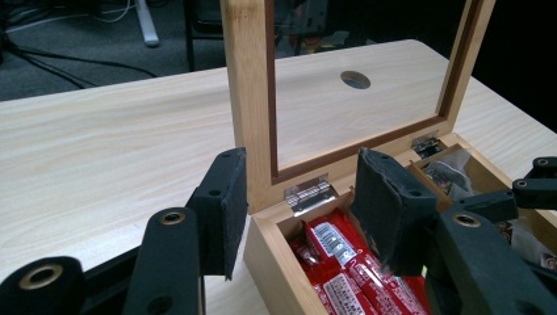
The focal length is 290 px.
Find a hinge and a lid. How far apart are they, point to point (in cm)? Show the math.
Hinge: pixel (310, 193), depth ≈ 20.6 cm
Lid: pixel (402, 64), depth ≈ 21.6 cm
Gap across the image ≈ 12.0 cm
Depth gap = 21.6 − 20.6 = 1.0 cm
Distance = √(gap across the image² + depth gap²) = √(12.0² + 1.0²) = 12.0 cm
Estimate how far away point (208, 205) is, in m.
0.074
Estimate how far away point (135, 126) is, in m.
0.317
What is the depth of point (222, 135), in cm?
32.9
